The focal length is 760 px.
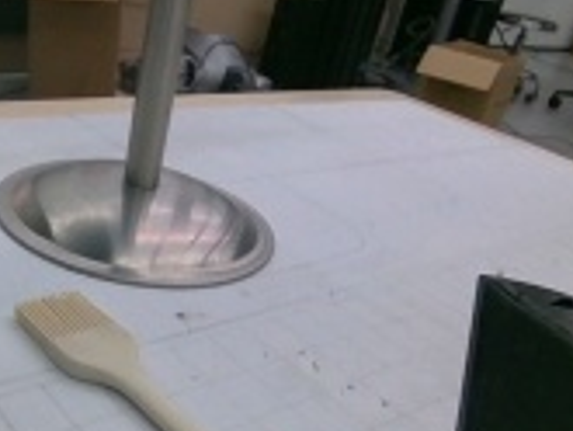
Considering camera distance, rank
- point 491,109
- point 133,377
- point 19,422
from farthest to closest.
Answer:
1. point 491,109
2. point 133,377
3. point 19,422

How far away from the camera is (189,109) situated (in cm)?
60.8

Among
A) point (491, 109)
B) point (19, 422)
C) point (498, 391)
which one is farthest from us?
point (491, 109)

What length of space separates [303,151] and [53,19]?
191.9 cm

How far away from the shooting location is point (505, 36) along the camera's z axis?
14.457 ft

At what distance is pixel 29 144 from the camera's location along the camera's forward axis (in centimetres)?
45.5

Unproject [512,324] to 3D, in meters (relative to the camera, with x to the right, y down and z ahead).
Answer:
(0.027, 0.013, 0.097)

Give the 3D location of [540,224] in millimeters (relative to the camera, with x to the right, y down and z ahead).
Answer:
(164, 7, 545)

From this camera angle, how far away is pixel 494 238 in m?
0.500

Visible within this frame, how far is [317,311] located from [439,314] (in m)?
0.066

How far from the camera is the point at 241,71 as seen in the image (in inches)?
107.40

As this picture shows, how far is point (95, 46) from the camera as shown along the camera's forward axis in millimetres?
2338

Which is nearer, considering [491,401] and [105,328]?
[491,401]

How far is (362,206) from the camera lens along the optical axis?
496 mm

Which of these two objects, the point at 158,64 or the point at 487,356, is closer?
the point at 487,356

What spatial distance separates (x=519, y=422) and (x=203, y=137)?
0.470 m

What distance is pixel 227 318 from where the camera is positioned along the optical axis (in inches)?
12.90

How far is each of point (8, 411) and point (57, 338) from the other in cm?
4.2

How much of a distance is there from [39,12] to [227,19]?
4.246ft

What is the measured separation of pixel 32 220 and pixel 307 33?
3.132 m

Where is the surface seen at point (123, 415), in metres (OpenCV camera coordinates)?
(-0.056, 0.068, 0.249)

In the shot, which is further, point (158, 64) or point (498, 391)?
point (158, 64)

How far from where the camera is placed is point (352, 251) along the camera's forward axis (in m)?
0.427
